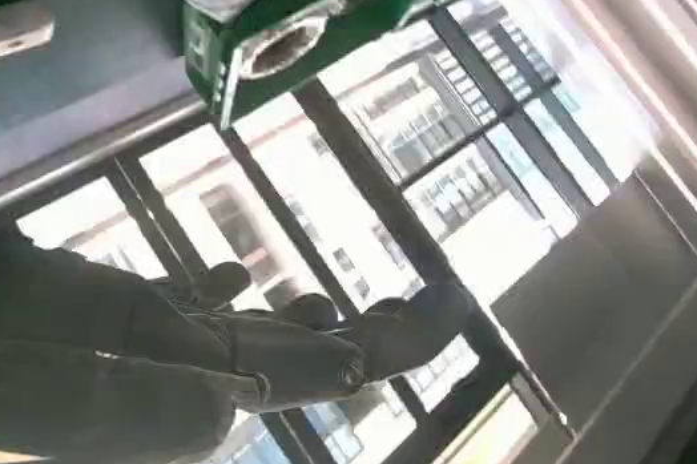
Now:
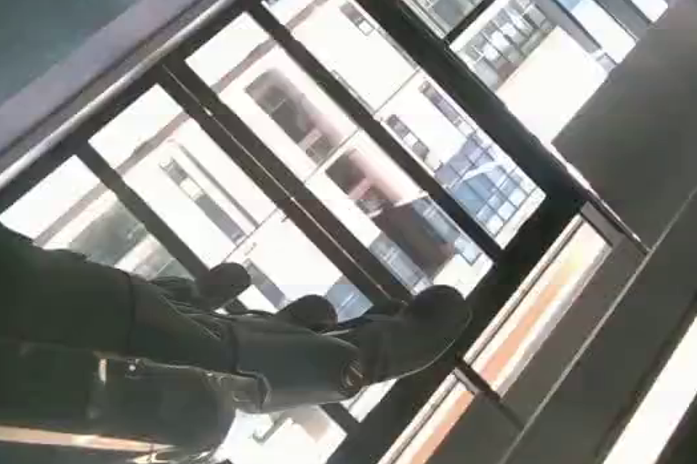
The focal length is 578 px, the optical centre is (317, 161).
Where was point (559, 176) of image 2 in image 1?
[492, 341]
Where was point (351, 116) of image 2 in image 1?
[294, 242]
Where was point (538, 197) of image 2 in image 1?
[470, 359]
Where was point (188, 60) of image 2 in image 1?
[142, 159]
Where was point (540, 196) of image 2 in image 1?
[472, 358]
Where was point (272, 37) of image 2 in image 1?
[230, 153]
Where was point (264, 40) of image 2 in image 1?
[224, 153]
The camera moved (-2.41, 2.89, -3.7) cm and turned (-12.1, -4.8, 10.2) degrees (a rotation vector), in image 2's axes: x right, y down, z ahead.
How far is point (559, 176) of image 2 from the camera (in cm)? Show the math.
Match in image 1: (492, 341)
Lens distortion: small
Corrected for the turn = (492, 341) rotated by (12.1, 4.8, -10.2) degrees = (557, 180)
Disparity in y = 180 − 176 = 4 px, too small to triangulate
Estimated depth ≈ 338.4 cm
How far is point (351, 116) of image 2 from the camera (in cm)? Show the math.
Match in image 1: (294, 242)
Lens distortion: small
Corrected for the turn = (294, 242) rotated by (12.1, 4.8, -10.2) degrees = (346, 118)
Disparity in x = 346 − 351 = -5 px, too small to triangulate
Estimated depth ≈ 328.9 cm
